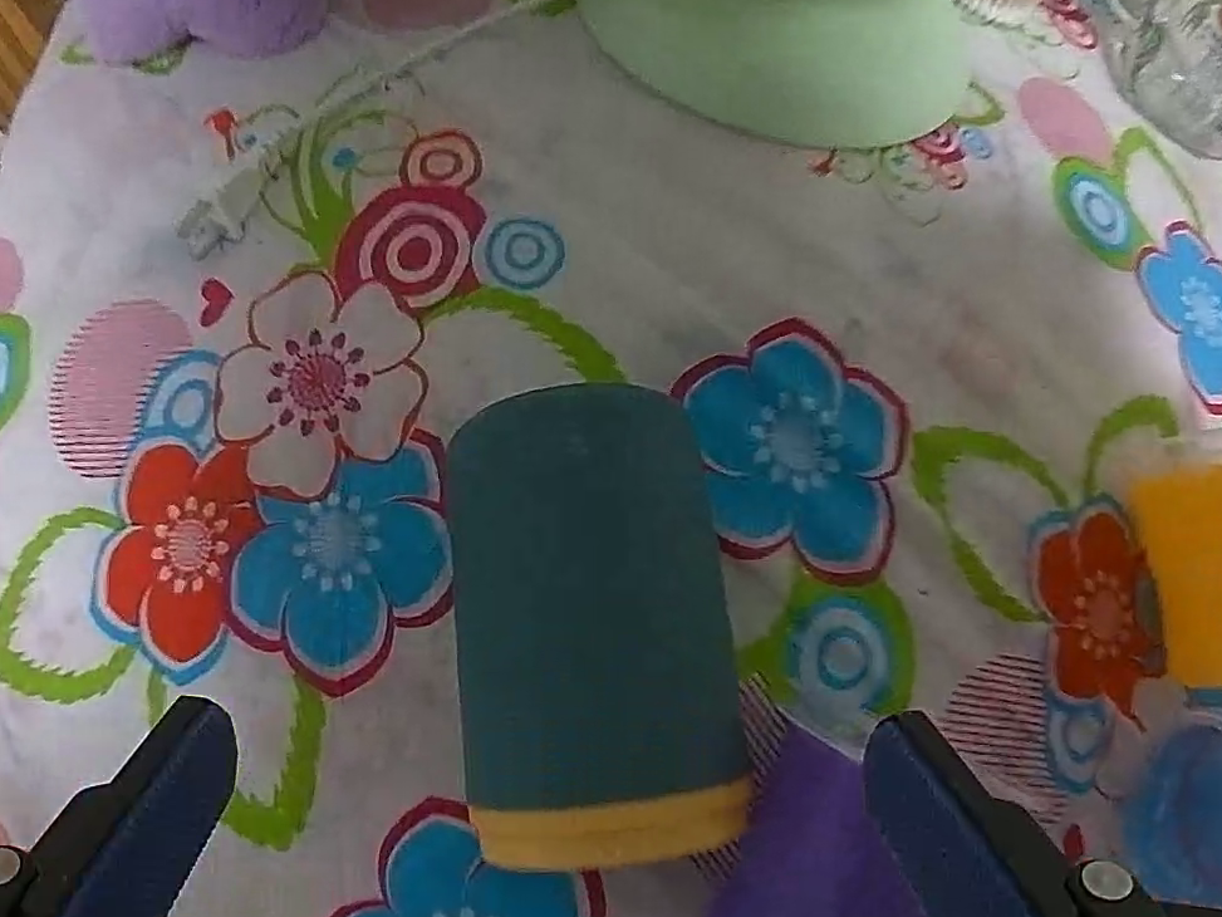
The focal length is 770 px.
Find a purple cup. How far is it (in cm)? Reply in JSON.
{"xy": [803, 903], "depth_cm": 14.0}
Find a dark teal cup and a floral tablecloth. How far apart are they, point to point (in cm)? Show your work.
Dark teal cup: pixel (590, 627), depth ≈ 16.5 cm
Floral tablecloth: pixel (638, 264), depth ≈ 24.7 cm
Offset across the image ≈ 10.6 cm
Depth offset = 24.7 - 16.5 = 8.2 cm
Total distance = √(offset across the image² + depth offset²) = √(10.6² + 8.2²) = 13.4 cm
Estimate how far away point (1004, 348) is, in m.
0.238
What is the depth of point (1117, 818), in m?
0.194
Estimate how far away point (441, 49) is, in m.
0.275
